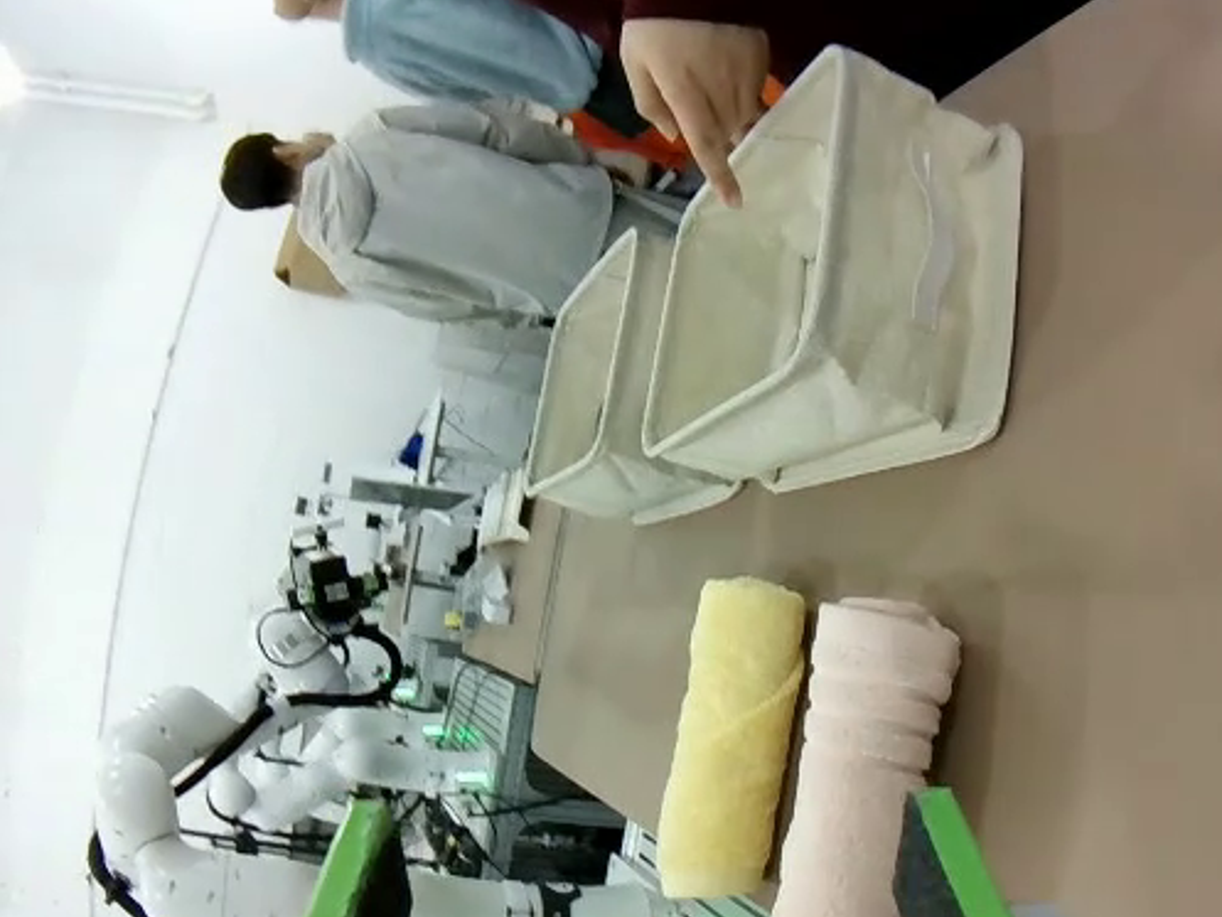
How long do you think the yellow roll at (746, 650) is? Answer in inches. It's about 8.6 inches long.
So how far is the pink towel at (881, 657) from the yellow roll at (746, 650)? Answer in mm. 161 millimeters or so.
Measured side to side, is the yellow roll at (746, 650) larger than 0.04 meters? yes
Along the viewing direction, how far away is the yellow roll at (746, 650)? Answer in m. Depth: 0.595 meters.
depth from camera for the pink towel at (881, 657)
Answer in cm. 44.5 centimeters.
